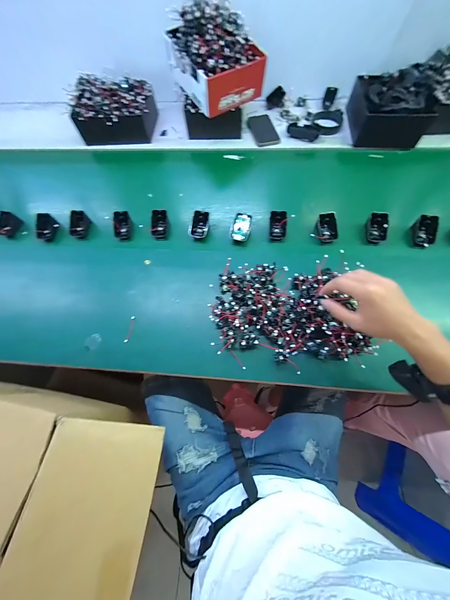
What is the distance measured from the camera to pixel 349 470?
3.149 feet

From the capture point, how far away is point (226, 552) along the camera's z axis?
0.341 meters

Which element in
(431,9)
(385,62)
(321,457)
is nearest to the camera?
(321,457)

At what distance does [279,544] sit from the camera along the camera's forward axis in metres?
0.314

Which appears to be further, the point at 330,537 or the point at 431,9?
the point at 431,9

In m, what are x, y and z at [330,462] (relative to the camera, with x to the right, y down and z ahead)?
(0.229, 0.354, 0.472)

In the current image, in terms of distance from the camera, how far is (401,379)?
13.50 inches

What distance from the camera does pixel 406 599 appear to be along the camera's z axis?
0.202 metres

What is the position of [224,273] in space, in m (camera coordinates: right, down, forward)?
(0.000, -0.061, 0.497)

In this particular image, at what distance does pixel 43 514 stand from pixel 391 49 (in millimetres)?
1640

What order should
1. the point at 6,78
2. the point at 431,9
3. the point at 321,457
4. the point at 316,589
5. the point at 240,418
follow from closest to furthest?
the point at 316,589 < the point at 321,457 < the point at 240,418 < the point at 431,9 < the point at 6,78

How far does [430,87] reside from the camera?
630mm

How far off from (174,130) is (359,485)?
1.531 meters

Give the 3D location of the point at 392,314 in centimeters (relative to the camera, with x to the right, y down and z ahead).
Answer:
(22.9, 1.9, 29.7)

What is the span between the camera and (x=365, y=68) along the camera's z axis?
0.929 metres

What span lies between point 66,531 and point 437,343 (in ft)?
1.977

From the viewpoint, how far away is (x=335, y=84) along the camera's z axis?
1.044 metres

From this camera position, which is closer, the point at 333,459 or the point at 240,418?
the point at 333,459

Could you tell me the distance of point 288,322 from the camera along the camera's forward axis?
1.432 feet

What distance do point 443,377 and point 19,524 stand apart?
62.9cm

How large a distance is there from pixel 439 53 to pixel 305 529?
124.9cm

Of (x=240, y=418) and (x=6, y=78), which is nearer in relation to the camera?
(x=240, y=418)

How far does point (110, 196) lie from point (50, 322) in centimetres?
94.0
